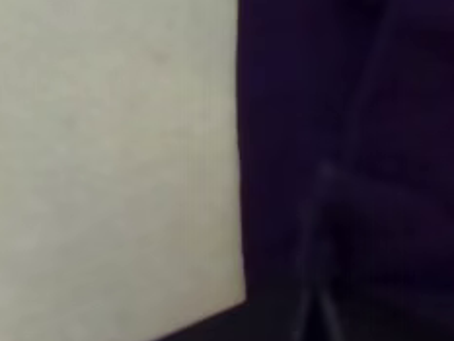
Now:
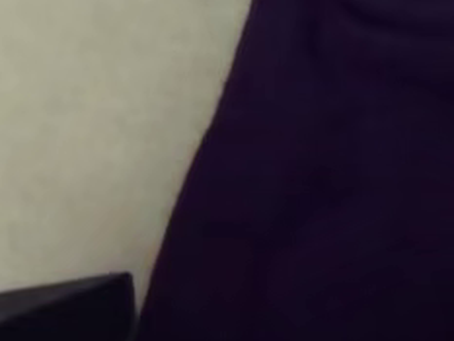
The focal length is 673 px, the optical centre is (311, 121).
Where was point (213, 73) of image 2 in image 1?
out of view
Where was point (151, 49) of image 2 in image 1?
out of view
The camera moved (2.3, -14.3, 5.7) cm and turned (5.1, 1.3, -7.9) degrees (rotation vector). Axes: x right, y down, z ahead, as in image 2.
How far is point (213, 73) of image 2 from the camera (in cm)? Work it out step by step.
Match in image 1: out of view, so can't triangulate
Depth by eye ≈ 15.9 cm
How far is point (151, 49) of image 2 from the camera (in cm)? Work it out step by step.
Match in image 1: out of view, so can't triangulate
Depth by eye ≈ 16.0 cm
